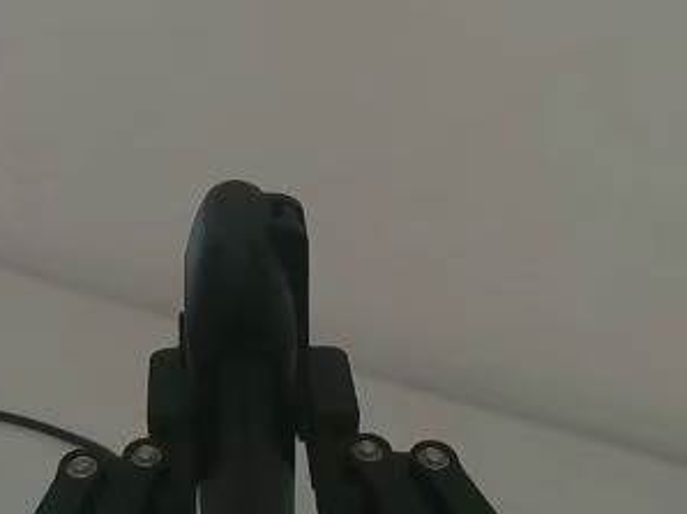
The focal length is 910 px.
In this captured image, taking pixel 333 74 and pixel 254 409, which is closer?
pixel 254 409

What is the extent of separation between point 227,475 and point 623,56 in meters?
0.350

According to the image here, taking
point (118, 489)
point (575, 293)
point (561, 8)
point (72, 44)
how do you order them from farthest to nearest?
point (72, 44)
point (575, 293)
point (561, 8)
point (118, 489)

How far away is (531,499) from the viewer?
471mm

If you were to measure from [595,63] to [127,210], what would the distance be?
1.066 ft

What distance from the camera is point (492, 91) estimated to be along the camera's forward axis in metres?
0.480

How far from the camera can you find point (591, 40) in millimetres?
449

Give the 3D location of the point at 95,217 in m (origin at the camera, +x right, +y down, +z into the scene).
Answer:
(-0.178, -0.028, 0.636)

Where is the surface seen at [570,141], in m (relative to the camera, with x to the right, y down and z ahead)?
(0.113, -0.059, 0.476)

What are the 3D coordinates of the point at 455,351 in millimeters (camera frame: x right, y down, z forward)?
(64, 55, 555)

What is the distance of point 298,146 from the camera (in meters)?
0.543

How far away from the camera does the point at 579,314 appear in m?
0.515

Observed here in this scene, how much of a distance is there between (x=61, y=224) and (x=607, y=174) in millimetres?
384

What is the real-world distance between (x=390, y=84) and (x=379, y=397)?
179 millimetres

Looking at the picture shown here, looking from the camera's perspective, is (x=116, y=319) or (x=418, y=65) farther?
(x=116, y=319)

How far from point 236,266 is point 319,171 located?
397 millimetres

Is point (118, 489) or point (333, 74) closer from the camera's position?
point (118, 489)

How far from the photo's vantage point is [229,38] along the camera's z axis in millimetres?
530

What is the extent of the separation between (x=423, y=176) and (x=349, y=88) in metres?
0.064

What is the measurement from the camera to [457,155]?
50.5 centimetres

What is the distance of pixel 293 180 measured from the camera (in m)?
0.555

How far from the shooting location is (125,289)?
0.644 metres

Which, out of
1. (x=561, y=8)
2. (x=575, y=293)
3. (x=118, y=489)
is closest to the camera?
(x=118, y=489)
